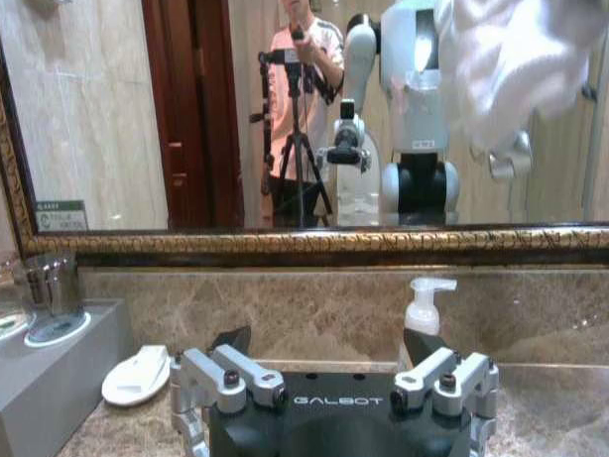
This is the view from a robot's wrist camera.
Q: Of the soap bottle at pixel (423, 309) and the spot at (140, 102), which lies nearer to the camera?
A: The closer one is the soap bottle at pixel (423, 309).
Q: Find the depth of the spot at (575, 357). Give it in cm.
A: Around 45.8 cm.
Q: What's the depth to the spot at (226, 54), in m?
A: It's roughly 1.691 m from the lens.
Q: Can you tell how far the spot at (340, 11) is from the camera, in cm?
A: About 263.5 cm from the camera.
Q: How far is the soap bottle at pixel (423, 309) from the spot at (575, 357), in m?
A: Around 0.277 m, point to point.
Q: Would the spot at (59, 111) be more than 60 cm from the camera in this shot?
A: yes
